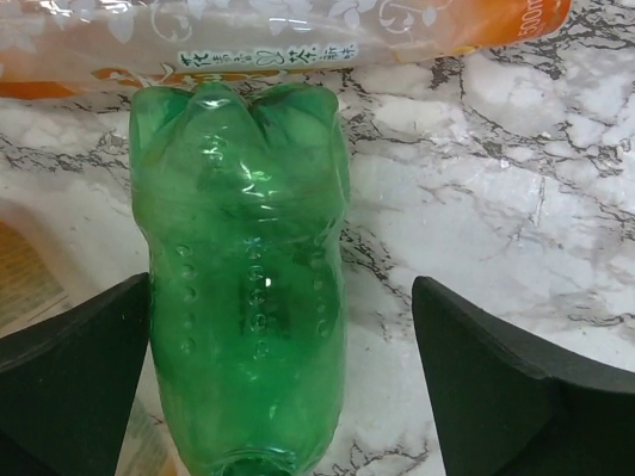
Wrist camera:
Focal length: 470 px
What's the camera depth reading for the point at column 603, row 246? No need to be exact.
18 cm
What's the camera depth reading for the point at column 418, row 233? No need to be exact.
17 cm
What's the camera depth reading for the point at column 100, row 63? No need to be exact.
11 cm
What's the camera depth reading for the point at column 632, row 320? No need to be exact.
18 cm
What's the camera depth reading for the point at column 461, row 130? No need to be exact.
17 cm
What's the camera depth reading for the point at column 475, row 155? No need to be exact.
17 cm
